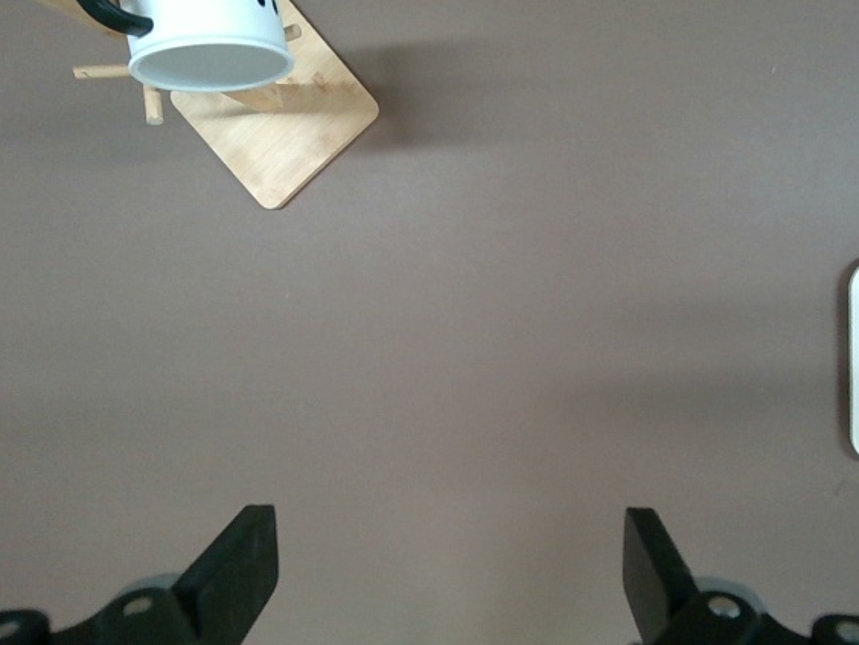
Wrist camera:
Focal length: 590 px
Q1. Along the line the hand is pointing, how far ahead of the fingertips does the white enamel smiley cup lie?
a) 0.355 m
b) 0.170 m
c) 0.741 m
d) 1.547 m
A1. b

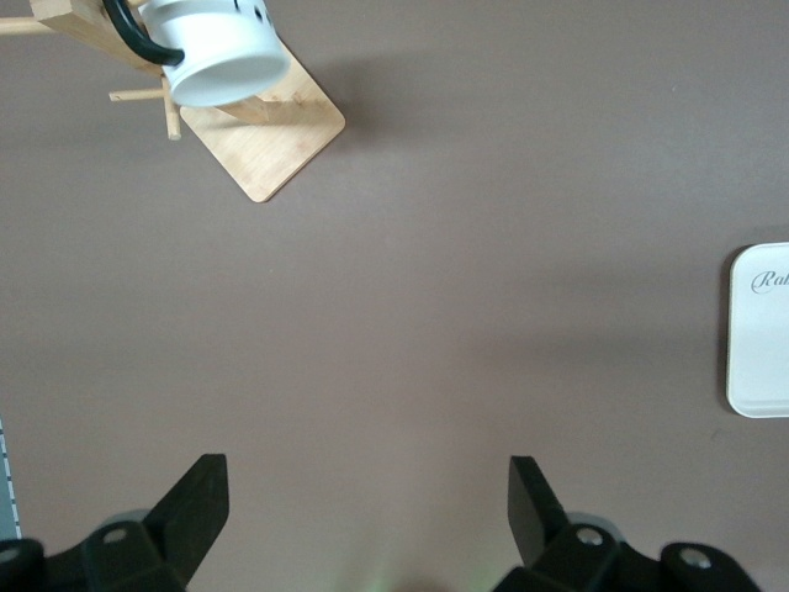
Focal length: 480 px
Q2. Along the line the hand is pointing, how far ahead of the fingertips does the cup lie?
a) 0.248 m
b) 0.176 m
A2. b

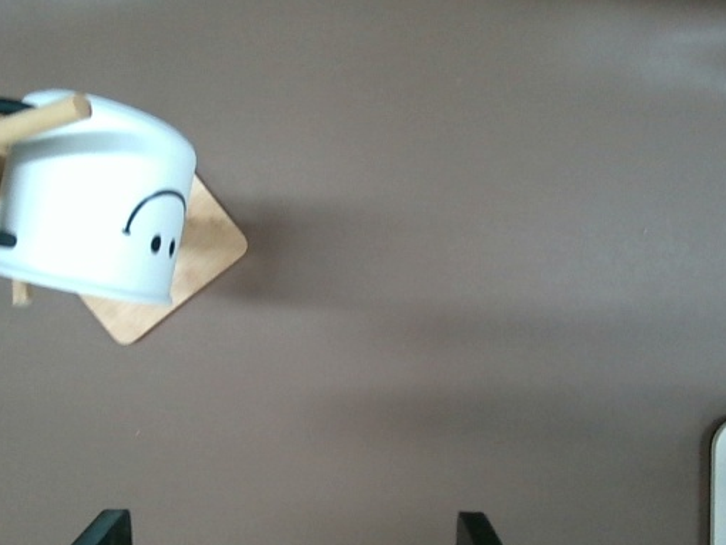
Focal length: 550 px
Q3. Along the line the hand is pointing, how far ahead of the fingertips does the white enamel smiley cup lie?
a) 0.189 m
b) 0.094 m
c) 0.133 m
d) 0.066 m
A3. b

